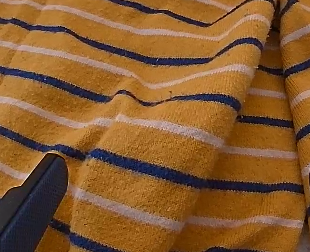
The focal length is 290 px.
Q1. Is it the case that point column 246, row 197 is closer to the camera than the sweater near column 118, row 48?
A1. yes

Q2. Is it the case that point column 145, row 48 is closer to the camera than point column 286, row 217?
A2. no

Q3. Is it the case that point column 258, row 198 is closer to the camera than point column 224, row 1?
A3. yes

